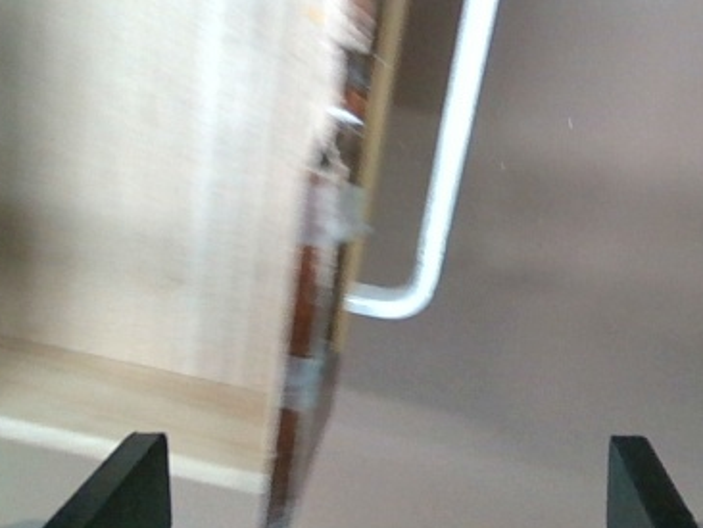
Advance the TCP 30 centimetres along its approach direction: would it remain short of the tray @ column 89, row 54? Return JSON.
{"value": false}
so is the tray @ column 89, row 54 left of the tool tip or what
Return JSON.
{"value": true}
